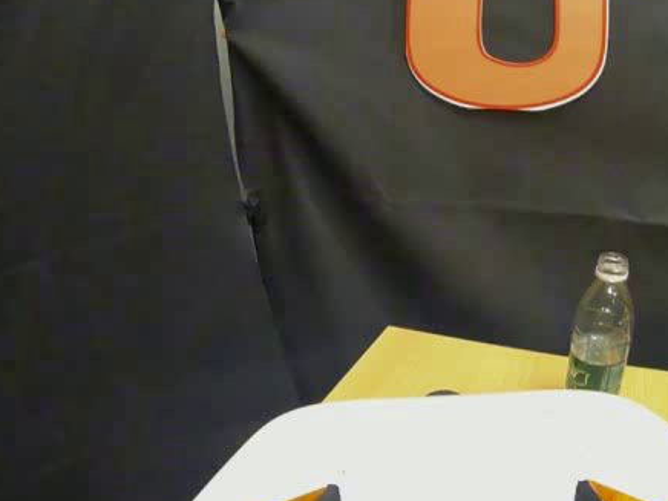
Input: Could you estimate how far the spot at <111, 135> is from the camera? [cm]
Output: 60 centimeters, roughly.
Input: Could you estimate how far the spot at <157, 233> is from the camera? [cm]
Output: 67 centimeters, roughly.
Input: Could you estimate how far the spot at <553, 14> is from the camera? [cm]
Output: 50 centimeters, roughly.
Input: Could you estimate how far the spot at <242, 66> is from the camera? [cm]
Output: 70 centimeters, roughly.
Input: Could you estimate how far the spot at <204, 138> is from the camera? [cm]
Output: 69 centimeters, roughly.
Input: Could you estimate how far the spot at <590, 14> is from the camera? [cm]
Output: 47 centimeters, roughly.
